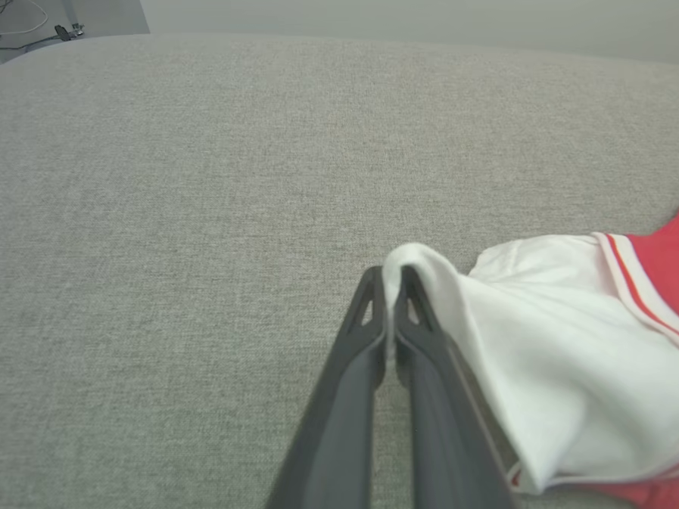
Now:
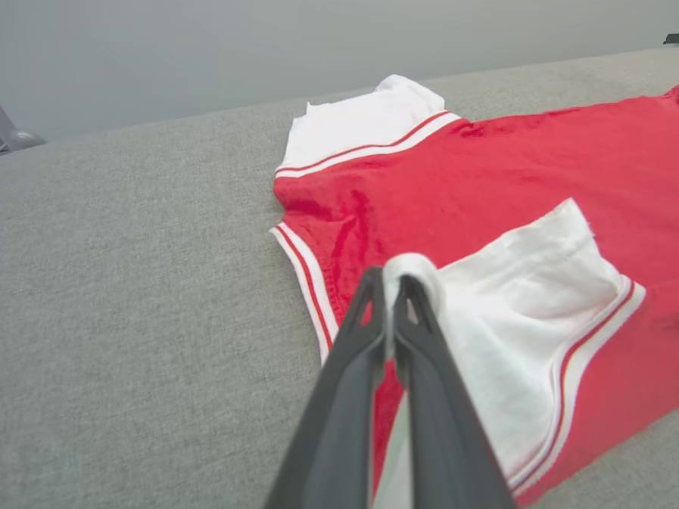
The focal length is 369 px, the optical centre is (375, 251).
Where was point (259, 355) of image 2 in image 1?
[303, 178]
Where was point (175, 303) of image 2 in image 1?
[244, 131]
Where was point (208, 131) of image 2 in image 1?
[310, 40]
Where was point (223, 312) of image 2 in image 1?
[282, 144]
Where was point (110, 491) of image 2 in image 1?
[144, 234]
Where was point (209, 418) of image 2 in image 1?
[244, 208]
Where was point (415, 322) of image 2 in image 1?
on the gripper
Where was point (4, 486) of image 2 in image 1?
[61, 212]
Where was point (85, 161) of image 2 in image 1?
[204, 41]
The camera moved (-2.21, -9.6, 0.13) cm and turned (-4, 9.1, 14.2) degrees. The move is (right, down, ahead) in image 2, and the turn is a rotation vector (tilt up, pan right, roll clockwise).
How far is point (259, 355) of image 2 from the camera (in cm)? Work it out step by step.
Same point in image 1: (303, 178)
Lens distortion: small
With the camera's turn undone = (303, 178) rotated by (4, -9.1, -14.2) degrees = (218, 176)
Shift in y = 176 - 355 = -179 px
Pixels from centre = 176 - 251 = -75 px
Depth = (focal length * move down - pixels from centre * move ahead) / shift = (369 * (-9.6) - (-75) * 0.13) / (-179) = (-3542.4 - (-9.75)) / (-179) = -3532.65 / (-179) = 19.7 cm
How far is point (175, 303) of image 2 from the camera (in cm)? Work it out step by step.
Same point in image 1: (244, 131)
Lens distortion: small
With the camera's turn undone = (244, 131) rotated by (4, -9.1, -14.2) degrees = (137, 139)
Shift in y = 139 - 303 = -164 px
Pixels from centre = 139 - 251 = -112 px
Depth = (focal length * move down - pixels from centre * move ahead) / shift = (369 * (-9.6) - (-112) * 0.13) / (-164) = (-3542.4 - (-14.56)) / (-164) = -3527.84 / (-164) = 21.5 cm
